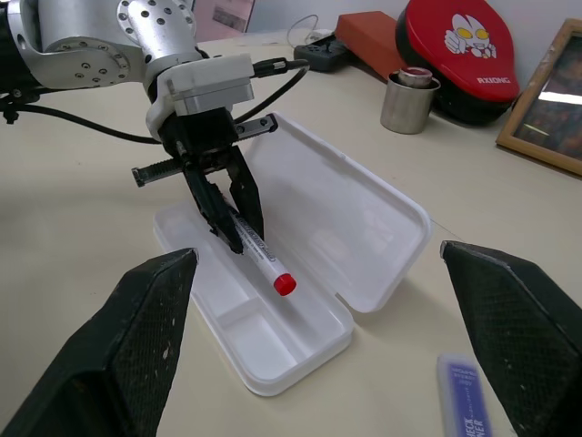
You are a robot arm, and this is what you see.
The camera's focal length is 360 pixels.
By my estimate, pixel <342, 158> is 265 mm from the camera.
In this image, the depth of pixel <470, 276> is roughly 87 mm.
By my estimate, pixel <165, 291> is 78 mm from the camera.
From where the picture was taken, pixel <159, 401> is about 74 mm away.
Of the two, pixel <446, 84> and pixel <391, 211>, the farther is pixel <446, 84>.
The picture puts pixel <492, 79> at a depth of 554 mm.
The distance of pixel <159, 401> from pixel <391, 211> is about 201 mm.
